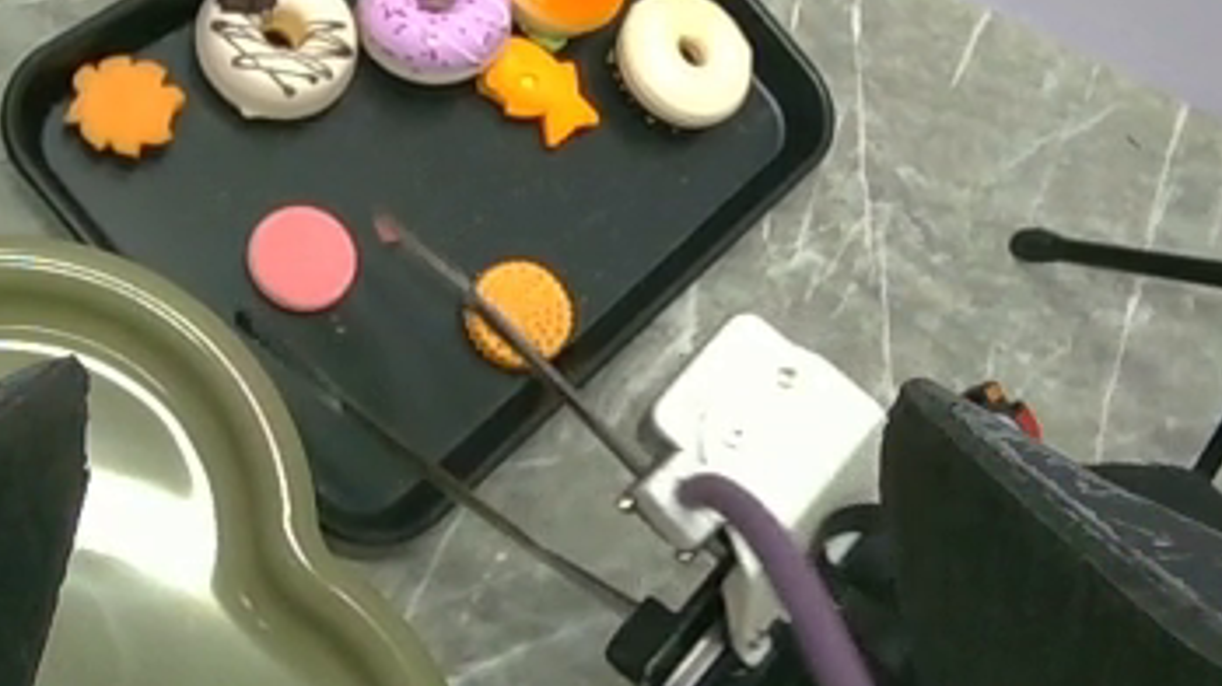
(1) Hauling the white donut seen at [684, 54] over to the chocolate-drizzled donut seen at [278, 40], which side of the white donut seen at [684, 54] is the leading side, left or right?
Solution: Left
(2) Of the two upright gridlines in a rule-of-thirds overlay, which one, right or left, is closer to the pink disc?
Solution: Left
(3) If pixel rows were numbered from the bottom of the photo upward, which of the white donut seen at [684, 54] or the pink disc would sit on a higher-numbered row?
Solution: The white donut
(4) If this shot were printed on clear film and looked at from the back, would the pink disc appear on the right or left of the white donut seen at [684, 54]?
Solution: Right
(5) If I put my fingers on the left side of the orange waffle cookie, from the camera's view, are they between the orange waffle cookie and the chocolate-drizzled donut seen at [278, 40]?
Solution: Yes
